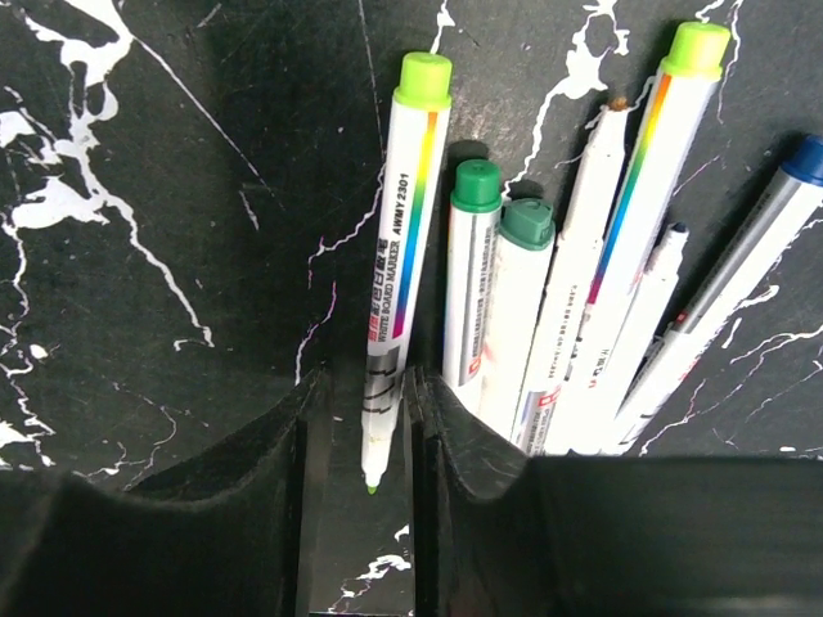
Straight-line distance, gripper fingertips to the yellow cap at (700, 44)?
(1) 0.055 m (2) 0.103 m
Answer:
2
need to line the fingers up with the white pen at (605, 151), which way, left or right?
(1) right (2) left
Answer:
1
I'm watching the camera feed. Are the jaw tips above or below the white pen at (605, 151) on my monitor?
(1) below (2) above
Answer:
1
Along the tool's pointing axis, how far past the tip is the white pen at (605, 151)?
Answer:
0.014 m
